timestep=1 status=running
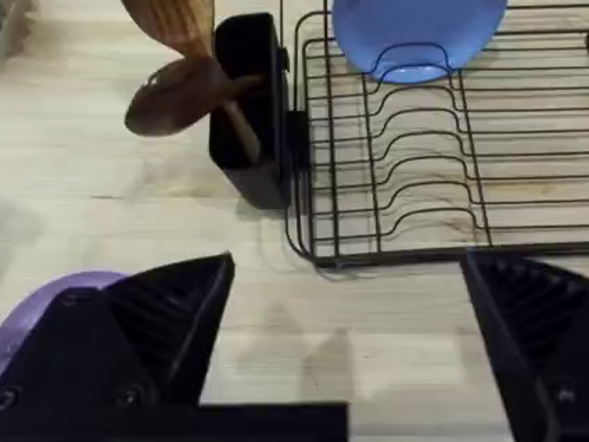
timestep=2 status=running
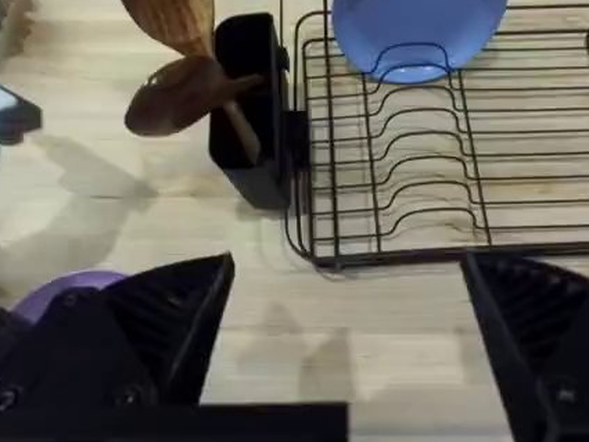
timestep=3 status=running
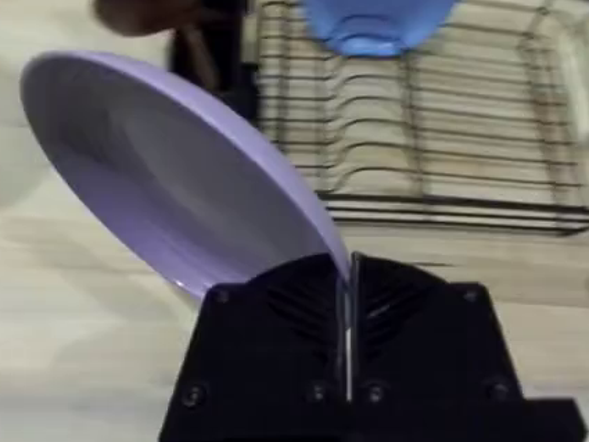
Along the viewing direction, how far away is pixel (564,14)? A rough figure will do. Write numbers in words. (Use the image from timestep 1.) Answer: Fifty-eight centimetres.
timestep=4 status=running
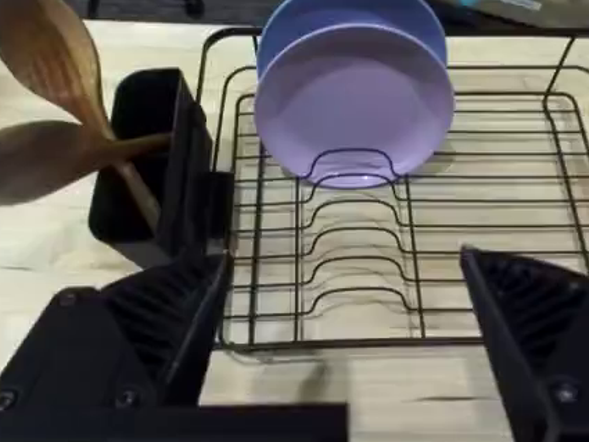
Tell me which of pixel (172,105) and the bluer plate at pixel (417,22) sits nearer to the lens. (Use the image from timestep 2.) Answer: Pixel (172,105).
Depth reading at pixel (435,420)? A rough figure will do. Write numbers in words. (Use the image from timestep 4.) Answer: Forty-one centimetres.
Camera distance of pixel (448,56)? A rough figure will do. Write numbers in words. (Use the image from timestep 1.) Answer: Fifty-four centimetres.
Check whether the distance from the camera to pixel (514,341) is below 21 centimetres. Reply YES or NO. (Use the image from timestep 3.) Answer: NO.
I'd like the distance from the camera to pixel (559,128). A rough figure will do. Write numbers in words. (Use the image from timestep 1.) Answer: Fifty-three centimetres.
